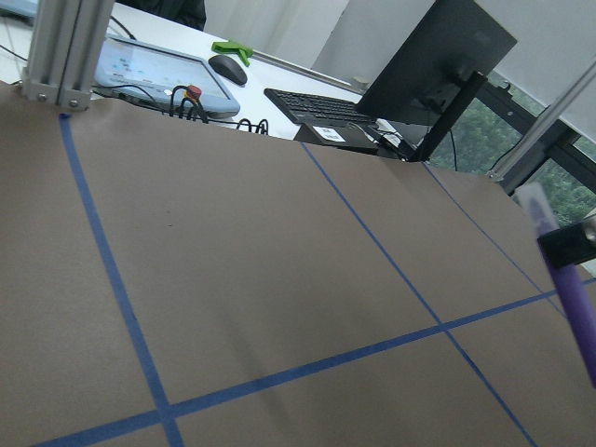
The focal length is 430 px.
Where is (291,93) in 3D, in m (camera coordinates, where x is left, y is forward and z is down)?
(0.020, 1.230, -0.375)

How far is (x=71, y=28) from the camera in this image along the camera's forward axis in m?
0.441

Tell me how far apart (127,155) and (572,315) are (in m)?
0.454

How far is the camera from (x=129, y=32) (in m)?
1.000

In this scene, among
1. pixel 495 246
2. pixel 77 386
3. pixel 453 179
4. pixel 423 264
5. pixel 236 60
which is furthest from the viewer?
pixel 236 60

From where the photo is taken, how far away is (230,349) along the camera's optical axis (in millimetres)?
378

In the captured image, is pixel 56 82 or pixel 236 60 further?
pixel 236 60

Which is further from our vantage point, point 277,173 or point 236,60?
point 236,60

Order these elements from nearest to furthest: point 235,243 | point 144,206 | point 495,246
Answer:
point 144,206 < point 235,243 < point 495,246

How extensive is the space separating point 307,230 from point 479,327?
29.2 cm

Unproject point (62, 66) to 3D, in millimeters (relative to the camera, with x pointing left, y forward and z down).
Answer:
(253, 464, -171)

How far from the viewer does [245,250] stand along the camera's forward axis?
48.5 cm

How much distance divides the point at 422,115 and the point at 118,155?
896mm

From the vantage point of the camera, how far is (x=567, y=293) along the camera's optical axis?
0.264 m

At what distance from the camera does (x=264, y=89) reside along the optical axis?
1173 millimetres

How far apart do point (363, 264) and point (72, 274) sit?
1.191 ft

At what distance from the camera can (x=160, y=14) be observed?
1328 mm

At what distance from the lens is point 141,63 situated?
85.4 cm

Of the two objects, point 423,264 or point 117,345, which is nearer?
point 117,345

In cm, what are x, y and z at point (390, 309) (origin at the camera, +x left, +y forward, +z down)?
(-11.7, 54.7, 10.7)

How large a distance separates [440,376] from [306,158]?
1.338 feet

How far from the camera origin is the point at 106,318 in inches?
13.34

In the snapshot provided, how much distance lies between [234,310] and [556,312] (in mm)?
694
